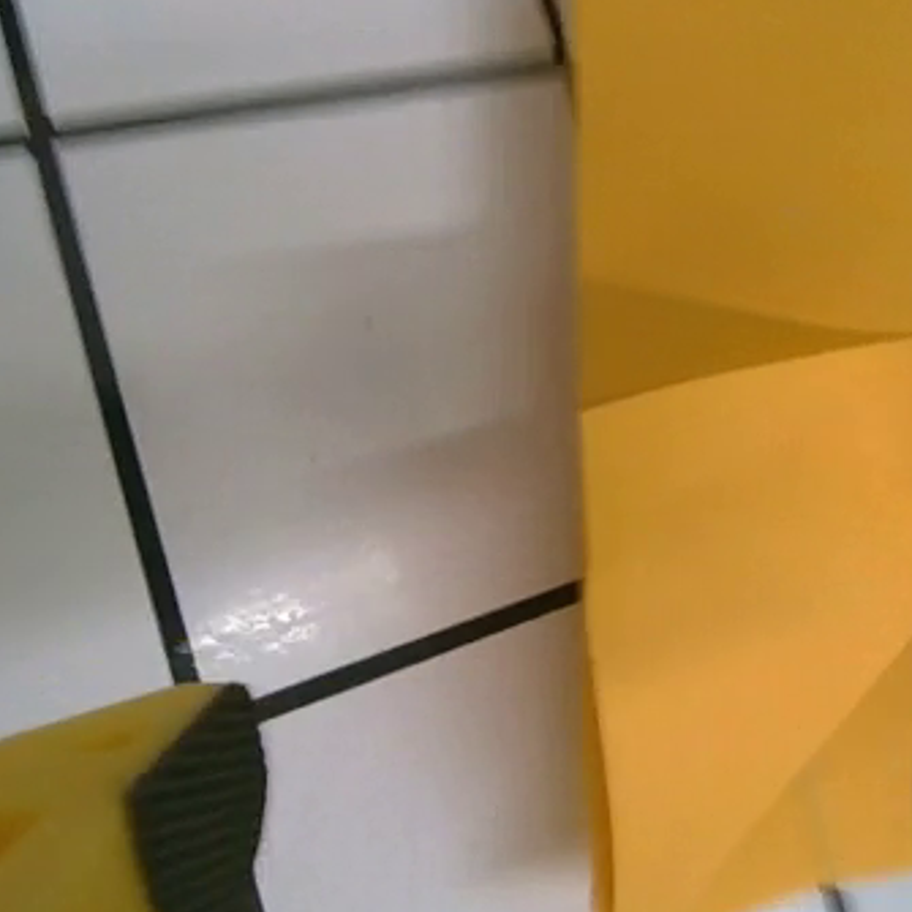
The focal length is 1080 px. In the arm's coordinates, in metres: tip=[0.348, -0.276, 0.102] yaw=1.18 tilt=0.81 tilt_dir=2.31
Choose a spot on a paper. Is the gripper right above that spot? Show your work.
Paper: pixel (888, 167)
Where the gripper would land: (353, 684)
Error right in the image ≈ 0.066 m
Error up in the image ≈ 0.078 m
Image right, in the arm's axes = (cos(yaw), sin(yaw)) = (cos(1.18), sin(1.18)) = (0.381, 0.925)
Image up, in the arm's axes = (-sin(yaw), cos(yaw)) = (-0.925, 0.381)
Move = error right * image right + error up * image up = 0.066 * (0.381, 0.925) + 0.078 * (-0.925, 0.381) = (-0.047, 0.091) m
Goal = tip + move = (0.348, -0.276) + (-0.047, 0.091) = (0.301, -0.185) m
Distance to move = sqrt((-0.047)^2 + 0.091^2) = 0.102 m
Lined up (within 0.02 m)? 0.102 >= 0.02, so no
